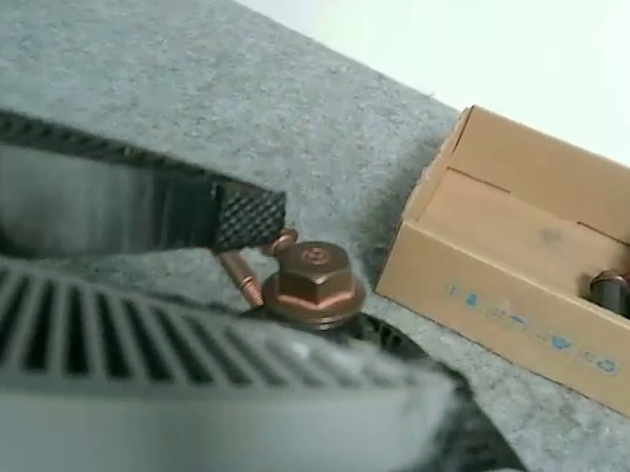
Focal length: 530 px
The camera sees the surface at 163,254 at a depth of 27.7 centimeters.
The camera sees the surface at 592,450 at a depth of 23.6 centimeters.
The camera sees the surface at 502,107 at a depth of 44.5 centimeters.
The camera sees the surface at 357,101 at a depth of 43.9 centimeters.
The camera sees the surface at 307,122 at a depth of 39.9 centimeters.
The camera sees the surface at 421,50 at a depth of 46.0 centimeters.
